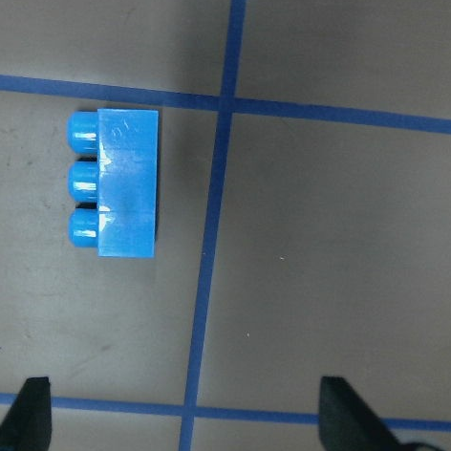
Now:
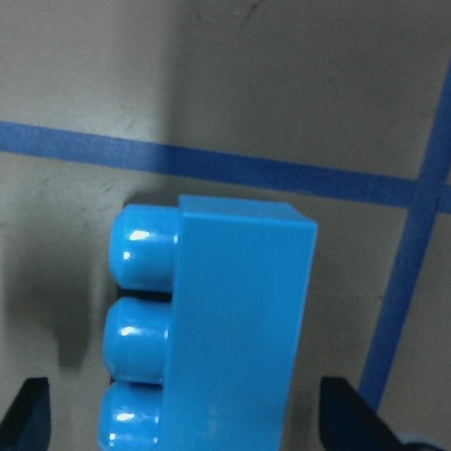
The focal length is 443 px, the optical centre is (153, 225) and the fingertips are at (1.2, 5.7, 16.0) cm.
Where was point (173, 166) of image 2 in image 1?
[98, 95]
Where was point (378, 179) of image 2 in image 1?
[200, 96]
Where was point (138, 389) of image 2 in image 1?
[85, 207]
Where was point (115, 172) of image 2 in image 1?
[68, 99]
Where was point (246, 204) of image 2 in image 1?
[133, 110]
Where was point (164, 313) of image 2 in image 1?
[95, 165]
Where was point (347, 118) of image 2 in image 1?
[181, 66]
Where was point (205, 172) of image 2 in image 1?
[115, 97]
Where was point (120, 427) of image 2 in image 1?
[78, 227]
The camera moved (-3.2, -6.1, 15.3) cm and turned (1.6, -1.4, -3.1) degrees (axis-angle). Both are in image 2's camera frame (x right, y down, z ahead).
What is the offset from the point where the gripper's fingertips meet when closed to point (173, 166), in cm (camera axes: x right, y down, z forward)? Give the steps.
Same point in image 1: (98, 95)
Lens distortion: small
Corrected for the turn = (98, 95) rotated by (-1.6, 1.4, 3.1) degrees = (116, 106)
Disparity in y = 106 - 166 = -60 px
Pixels from centre = 106 - 225 = -119 px
Depth = (focal length * move down - pixels from centre * move ahead) / disparity = (443 * (-6.1) - (-119) * 15.3) / (-60) = (-2702.3 - (-1820.7)) / (-60) = -881.6 / (-60) = 14.7 cm
Right of the camera = (x - centre x) * depth / focal length = (173 - 153) * 14.7 / 443 = 0.7 cm
Down from the camera = (y - centre y) * depth / focal length = (166 - 225) * 14.7 / 443 = -2.0 cm
From the fingertips = (right, down, depth) - fingertips = (0.7, -2.0, 14.7) - (1.2, 5.7, 16.0) = (-0.5, -7.7, -1.3) cm
Between the fingers? no
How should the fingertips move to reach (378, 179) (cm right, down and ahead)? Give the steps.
Same point in image 1: (200, 96)
Lens distortion: small
Corrected for the turn = (200, 96) rotated by (-1.6, 1.4, 3.1) degrees = (217, 112)
Disparity in x = 217 - 378 = -161 px
Pixels from centre = 217 - 153 = 64 px
Depth = (focal length * move right - pixels from centre * move ahead) / disparity = (443 * (-3.2) - 64 * 15.3) / (-161) = (-1417.6 - 979.2) / (-161) = -2396.8 / (-161) = 14.9 cm
Right of the camera = (x - centre x) * depth / focal length = (378 - 153) * 14.9 / 443 = 7.6 cm
Down from the camera = (y - centre y) * depth / focal length = (179 - 225) * 14.9 / 443 = -1.5 cm
From the fingertips = (right, down, depth) - fingertips = (7.6, -1.5, 14.9) - (1.2, 5.7, 16.0) = (6.4, -7.2, -1.1) cm
Between the fingers? no
